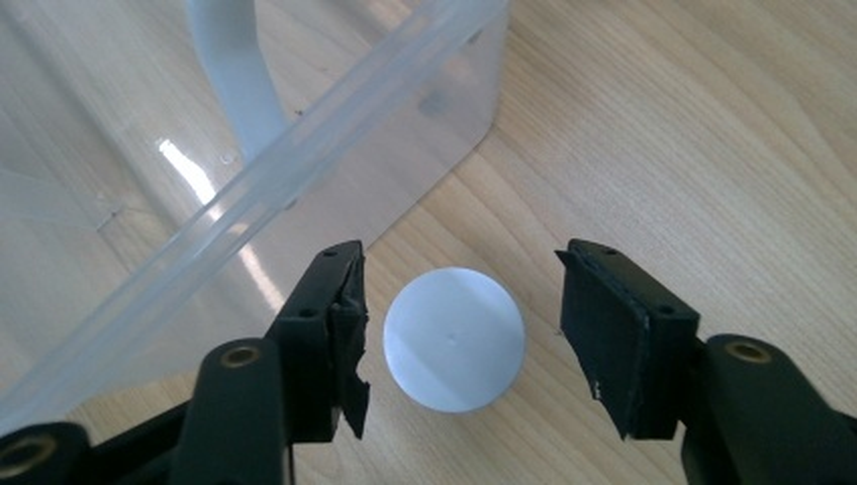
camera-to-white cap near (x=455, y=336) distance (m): 0.122
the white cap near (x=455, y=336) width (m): 0.040
